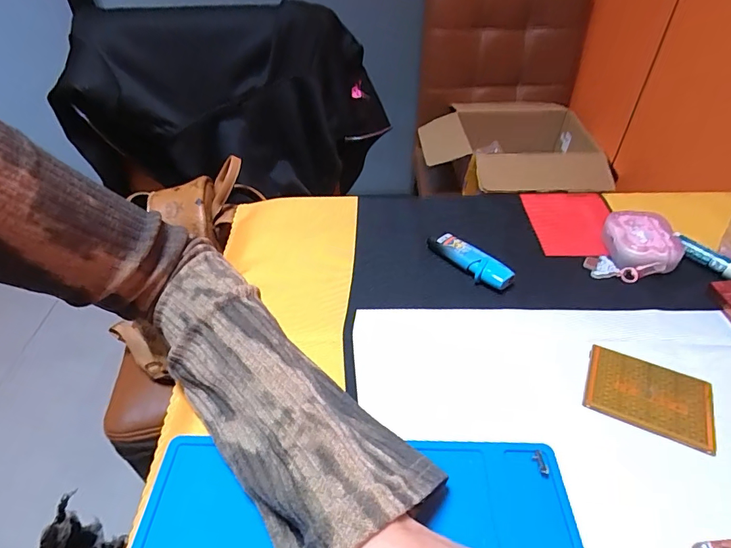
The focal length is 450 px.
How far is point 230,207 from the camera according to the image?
56.2 centimetres

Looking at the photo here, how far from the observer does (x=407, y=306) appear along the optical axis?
0.357 m

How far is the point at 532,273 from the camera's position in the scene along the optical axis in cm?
38.1

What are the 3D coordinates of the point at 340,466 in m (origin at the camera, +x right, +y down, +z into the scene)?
(-0.011, 0.088, 0.204)

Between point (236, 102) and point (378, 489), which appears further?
point (236, 102)

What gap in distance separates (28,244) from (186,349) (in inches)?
4.00

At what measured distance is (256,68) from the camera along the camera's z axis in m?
0.760

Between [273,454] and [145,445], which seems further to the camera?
[145,445]

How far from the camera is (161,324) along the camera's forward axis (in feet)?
0.997

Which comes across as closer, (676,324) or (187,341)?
(187,341)

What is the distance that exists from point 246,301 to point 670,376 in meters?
0.290

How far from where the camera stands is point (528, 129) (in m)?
1.154

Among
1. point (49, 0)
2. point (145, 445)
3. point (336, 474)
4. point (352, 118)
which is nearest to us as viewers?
point (336, 474)

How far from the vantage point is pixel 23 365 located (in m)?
1.260

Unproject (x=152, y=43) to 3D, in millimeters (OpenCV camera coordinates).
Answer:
(-357, -387, 742)

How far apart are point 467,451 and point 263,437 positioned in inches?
4.71

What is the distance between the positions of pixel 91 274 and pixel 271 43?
0.624m

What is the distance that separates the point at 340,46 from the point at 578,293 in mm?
652

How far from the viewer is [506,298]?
0.365 metres

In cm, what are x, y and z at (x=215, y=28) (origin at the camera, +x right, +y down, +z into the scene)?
(-25.7, -42.3, 76.4)

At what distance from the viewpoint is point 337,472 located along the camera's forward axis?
0.660 ft

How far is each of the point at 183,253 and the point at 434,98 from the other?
1.096 meters

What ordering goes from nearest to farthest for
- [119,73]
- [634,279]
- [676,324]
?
[676,324] → [634,279] → [119,73]
